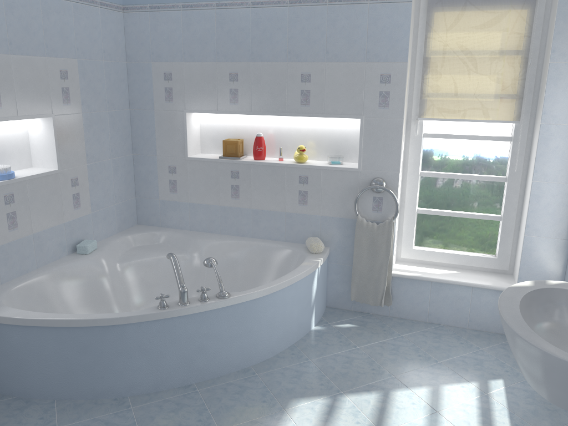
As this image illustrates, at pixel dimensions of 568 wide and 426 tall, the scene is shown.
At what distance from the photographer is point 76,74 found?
309 centimetres

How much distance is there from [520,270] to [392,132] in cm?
115

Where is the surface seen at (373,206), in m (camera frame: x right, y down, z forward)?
(0.59, -0.04, 3.22)

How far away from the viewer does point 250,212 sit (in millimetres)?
3519

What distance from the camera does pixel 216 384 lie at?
260 cm

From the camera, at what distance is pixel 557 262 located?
2939 mm

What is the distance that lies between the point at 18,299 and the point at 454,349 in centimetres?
252

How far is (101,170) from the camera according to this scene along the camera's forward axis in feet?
11.2

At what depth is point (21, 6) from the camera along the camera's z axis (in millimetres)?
2659

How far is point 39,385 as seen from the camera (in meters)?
2.44

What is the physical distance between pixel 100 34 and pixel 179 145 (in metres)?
0.89

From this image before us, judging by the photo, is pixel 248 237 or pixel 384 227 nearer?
pixel 384 227

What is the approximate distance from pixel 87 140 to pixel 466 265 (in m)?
2.65

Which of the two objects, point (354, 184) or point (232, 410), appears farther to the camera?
point (354, 184)

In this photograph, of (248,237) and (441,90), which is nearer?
(441,90)

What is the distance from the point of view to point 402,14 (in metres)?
2.88

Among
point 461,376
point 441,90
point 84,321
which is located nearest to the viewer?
point 84,321

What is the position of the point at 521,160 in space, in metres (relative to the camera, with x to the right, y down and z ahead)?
(1.47, -0.33, 3.04)

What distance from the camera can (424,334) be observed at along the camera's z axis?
3131 millimetres

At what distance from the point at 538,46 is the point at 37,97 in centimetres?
291

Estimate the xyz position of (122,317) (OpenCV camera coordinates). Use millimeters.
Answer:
(-773, 499, 2360)

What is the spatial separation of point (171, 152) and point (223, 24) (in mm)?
979

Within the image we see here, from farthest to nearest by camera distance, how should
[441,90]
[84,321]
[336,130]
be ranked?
[336,130]
[441,90]
[84,321]
